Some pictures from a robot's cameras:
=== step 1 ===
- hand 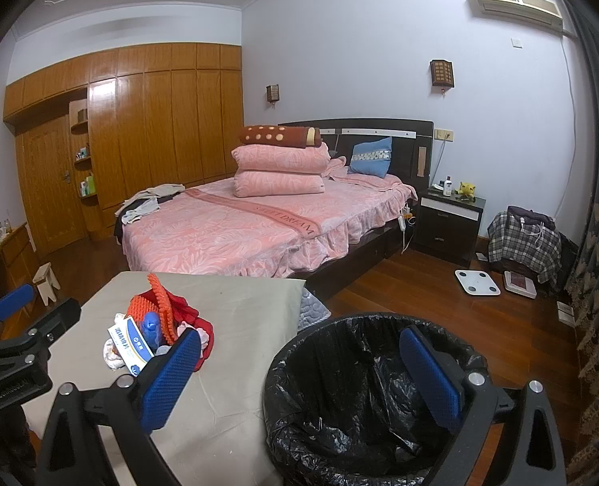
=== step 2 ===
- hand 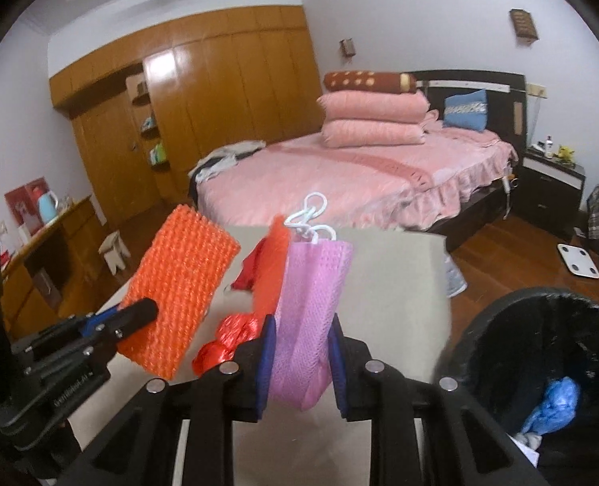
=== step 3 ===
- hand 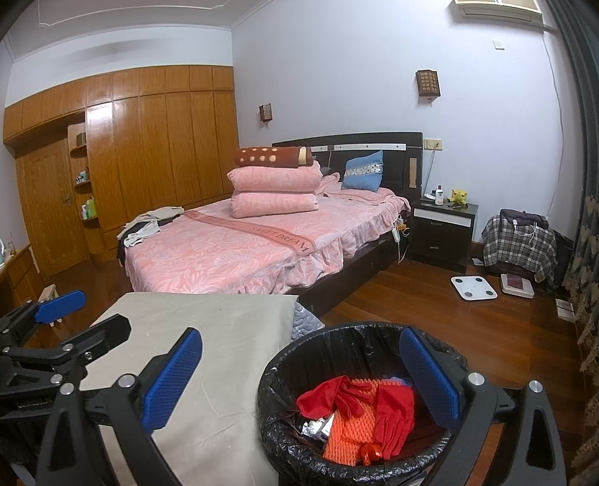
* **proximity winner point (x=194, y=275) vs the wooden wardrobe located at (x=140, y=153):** point (x=194, y=275)
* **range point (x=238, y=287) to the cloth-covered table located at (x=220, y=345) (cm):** 45
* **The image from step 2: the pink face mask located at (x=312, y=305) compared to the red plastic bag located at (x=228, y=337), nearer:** pink face mask
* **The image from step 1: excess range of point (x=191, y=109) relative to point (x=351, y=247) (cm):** 152
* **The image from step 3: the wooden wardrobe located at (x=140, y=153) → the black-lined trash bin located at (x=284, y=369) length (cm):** 333
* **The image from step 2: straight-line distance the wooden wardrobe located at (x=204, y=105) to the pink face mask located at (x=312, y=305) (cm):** 323
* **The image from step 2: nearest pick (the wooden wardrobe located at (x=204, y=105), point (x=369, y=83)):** point (x=369, y=83)
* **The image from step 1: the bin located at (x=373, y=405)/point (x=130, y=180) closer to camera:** bin located at (x=373, y=405)
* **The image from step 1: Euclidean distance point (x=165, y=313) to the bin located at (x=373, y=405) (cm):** 39
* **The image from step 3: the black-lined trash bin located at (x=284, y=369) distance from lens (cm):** 39
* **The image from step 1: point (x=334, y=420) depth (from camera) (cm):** 34
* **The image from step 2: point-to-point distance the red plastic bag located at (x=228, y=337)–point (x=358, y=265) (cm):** 21
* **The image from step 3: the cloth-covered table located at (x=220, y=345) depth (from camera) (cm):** 46
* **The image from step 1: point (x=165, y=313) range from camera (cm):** 34
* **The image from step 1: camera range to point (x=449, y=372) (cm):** 7
